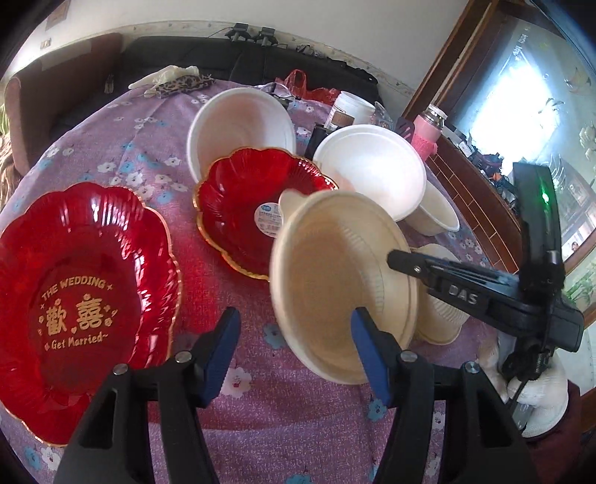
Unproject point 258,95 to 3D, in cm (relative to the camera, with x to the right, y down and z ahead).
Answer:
(-4.0, -16.9, 20.4)

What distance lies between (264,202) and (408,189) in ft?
0.601

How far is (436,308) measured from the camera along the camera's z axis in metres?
0.212

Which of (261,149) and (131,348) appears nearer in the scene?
(131,348)

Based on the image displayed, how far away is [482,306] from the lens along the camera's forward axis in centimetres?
9.3

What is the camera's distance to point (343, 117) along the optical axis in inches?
11.90

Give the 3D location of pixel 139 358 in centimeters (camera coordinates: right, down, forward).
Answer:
(-10.0, 6.9, 11.0)

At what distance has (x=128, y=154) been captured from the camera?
0.227 metres

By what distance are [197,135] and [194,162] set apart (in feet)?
0.085

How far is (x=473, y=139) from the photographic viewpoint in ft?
3.110

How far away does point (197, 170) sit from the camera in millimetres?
196

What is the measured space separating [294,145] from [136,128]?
0.878 feet

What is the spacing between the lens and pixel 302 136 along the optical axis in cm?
39.6

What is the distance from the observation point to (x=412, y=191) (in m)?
0.259

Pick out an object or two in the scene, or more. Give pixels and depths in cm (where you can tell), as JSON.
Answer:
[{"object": "white jar", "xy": [354, 106], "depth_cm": 37.6}, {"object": "purple flowered cloth", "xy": [282, 416], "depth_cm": 13.5}, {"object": "smaller red plate", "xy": [253, 208], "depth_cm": 23.5}, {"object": "large red wedding plate", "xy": [82, 298]}]

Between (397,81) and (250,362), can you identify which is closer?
(250,362)

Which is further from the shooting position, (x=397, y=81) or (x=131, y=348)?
(x=397, y=81)

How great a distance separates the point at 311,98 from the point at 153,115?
967 mm
